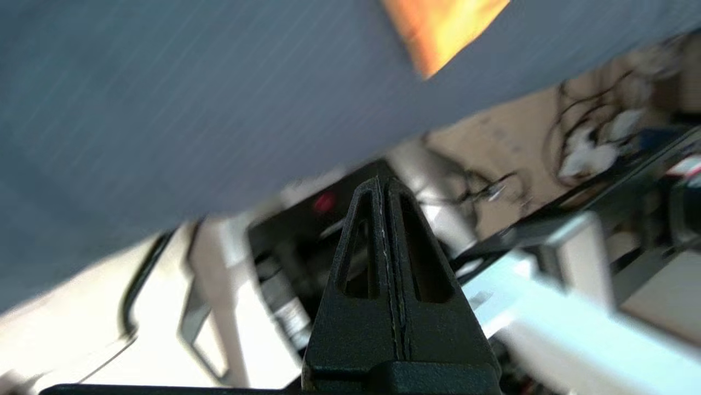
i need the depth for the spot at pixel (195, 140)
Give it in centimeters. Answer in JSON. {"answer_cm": 17.1}
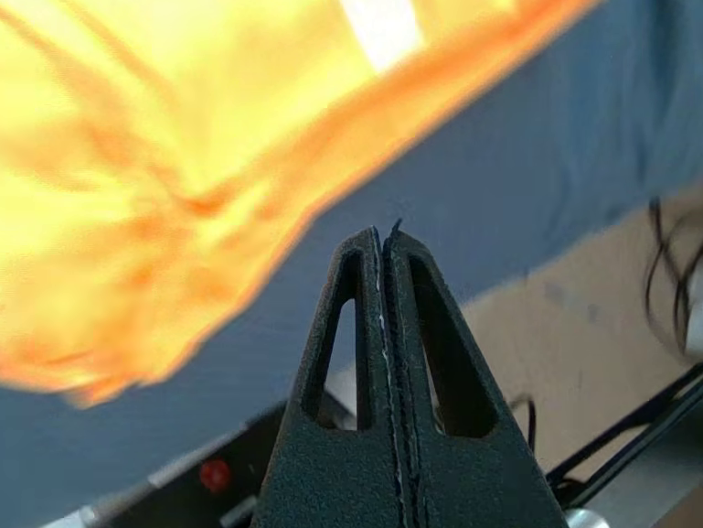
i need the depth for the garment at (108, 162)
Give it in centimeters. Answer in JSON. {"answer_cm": 20.6}
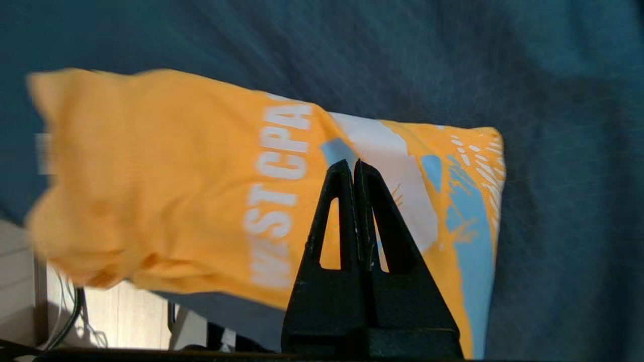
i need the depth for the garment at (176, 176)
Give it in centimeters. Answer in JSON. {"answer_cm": 18.8}
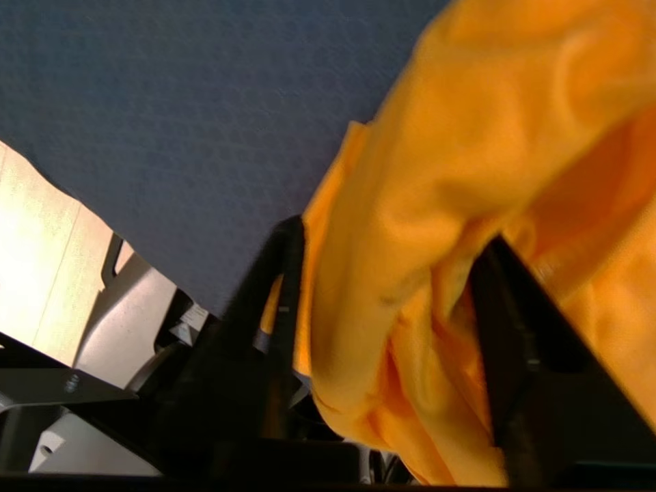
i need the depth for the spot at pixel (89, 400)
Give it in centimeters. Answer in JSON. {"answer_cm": 37.4}
